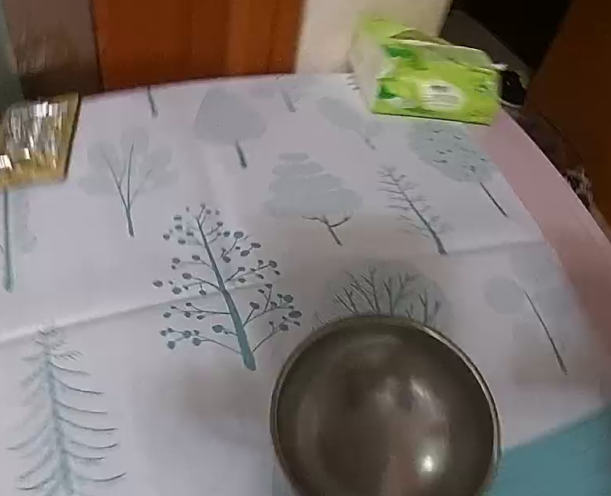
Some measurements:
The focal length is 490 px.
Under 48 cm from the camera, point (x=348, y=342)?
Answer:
Yep
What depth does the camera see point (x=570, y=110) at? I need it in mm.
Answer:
1701 mm
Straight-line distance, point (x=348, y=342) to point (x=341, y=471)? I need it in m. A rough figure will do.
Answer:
0.06 m
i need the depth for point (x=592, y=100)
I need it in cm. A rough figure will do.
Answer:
159 cm
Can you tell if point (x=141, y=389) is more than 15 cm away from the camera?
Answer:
Yep
